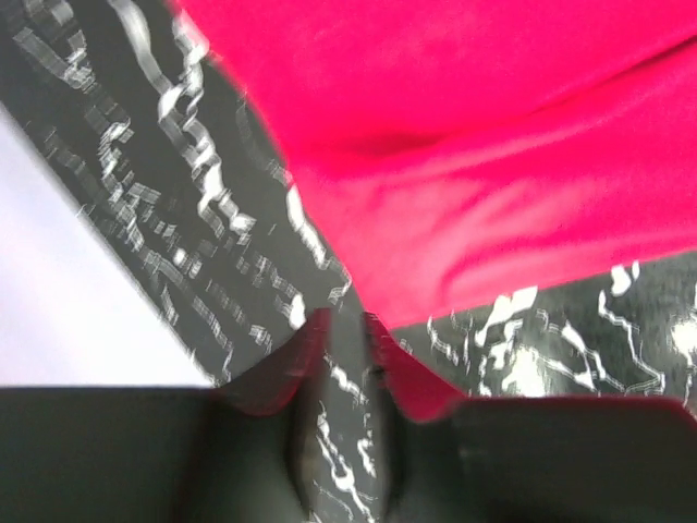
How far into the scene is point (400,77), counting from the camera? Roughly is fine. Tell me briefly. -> 18 cm.
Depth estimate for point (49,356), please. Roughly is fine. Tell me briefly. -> Somewhere near 29 cm.
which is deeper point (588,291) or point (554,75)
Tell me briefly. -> Point (588,291), I'd say.
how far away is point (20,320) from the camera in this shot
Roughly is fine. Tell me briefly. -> It's about 28 cm away.
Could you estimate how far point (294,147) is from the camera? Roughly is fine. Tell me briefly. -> Its depth is about 21 cm.
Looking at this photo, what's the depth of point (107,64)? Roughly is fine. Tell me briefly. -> The depth is 21 cm.
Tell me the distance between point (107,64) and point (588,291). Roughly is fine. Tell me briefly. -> It comes to 27 cm.
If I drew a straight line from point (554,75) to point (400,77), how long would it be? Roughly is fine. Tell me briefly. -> About 6 cm apart.
